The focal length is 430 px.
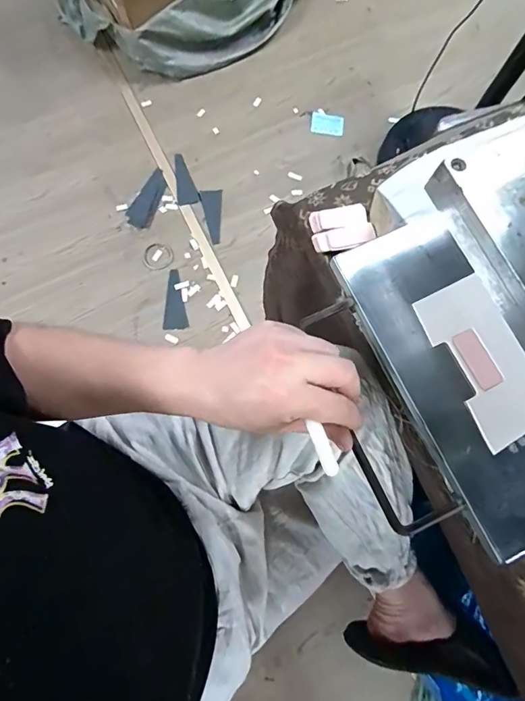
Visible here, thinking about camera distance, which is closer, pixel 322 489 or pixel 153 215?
pixel 322 489

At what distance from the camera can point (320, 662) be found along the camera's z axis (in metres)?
1.011

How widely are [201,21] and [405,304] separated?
55.07 inches

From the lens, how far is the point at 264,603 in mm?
506

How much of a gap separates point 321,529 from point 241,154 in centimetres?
119.4

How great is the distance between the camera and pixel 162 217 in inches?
51.95

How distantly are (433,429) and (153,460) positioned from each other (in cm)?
30.9

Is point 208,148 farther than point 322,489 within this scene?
Yes

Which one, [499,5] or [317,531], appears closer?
[317,531]

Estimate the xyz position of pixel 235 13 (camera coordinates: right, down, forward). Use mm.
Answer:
(-85, -1071, 1362)

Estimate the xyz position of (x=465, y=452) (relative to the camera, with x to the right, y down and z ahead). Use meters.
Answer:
(0.164, 0.082, 0.347)

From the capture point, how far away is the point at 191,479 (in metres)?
0.509

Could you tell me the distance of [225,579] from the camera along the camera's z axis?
47.7 centimetres

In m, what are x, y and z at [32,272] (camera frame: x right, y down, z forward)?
(-0.682, -0.231, 1.269)

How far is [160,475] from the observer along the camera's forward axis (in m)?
0.494

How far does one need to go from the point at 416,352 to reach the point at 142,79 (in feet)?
4.859

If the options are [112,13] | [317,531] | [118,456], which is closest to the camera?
[118,456]

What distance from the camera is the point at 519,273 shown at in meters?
0.283

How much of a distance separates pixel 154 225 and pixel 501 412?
46.59 inches

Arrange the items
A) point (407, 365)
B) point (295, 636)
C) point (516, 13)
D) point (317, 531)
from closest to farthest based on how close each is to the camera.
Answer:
1. point (407, 365)
2. point (317, 531)
3. point (295, 636)
4. point (516, 13)

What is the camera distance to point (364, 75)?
4.644 feet

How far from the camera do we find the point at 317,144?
1.367 meters

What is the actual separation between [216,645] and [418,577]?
1.090ft
